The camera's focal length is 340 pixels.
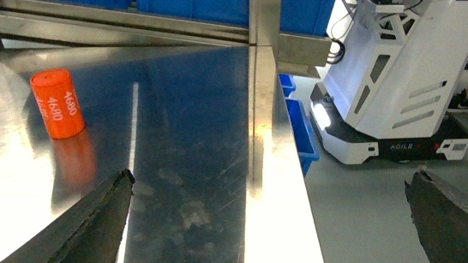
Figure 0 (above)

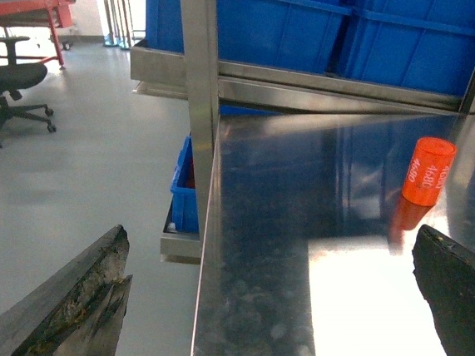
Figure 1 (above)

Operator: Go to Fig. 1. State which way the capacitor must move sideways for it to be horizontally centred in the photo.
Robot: left
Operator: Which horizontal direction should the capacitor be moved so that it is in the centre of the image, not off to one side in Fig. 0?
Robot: right
